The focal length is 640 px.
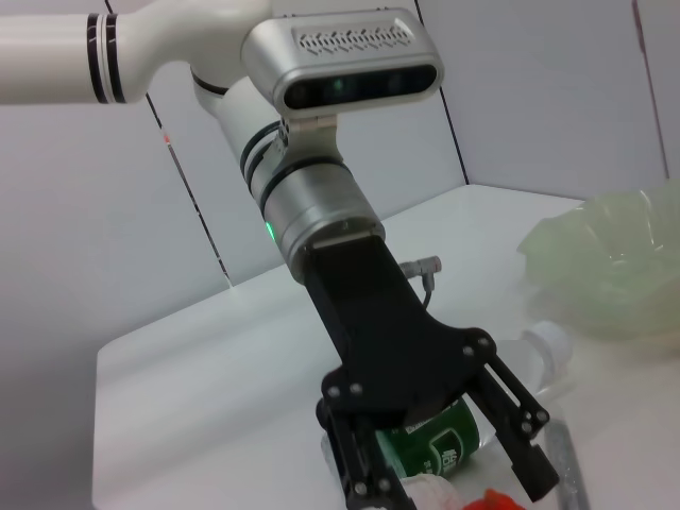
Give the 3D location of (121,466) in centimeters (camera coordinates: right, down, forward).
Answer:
(-19.4, 18.1, 55.9)

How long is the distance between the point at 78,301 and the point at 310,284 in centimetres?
61.7

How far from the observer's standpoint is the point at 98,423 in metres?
0.66

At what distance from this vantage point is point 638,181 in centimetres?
68.6

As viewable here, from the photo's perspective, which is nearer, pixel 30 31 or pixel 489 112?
pixel 30 31

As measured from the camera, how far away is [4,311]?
840mm

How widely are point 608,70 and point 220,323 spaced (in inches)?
20.69

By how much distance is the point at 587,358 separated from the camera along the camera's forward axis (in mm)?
478

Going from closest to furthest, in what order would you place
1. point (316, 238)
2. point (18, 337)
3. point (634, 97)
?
point (316, 238) → point (634, 97) → point (18, 337)

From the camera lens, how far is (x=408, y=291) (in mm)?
335

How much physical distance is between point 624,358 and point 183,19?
376mm

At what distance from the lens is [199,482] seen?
0.50m

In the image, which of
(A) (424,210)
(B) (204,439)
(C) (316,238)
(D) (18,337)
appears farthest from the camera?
(A) (424,210)

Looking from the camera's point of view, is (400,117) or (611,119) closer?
(611,119)

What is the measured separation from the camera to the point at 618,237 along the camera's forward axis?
594mm

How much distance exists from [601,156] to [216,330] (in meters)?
0.49

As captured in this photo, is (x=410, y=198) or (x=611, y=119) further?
(x=410, y=198)

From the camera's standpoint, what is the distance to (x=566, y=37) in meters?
0.69

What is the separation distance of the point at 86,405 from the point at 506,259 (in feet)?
2.00

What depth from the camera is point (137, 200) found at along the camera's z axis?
867mm

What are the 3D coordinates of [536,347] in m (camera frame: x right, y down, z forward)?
(0.125, 0.060, 0.428)

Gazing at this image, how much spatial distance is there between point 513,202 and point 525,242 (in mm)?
315

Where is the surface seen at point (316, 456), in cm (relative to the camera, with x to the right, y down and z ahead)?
(-2.3, 14.7, 47.6)
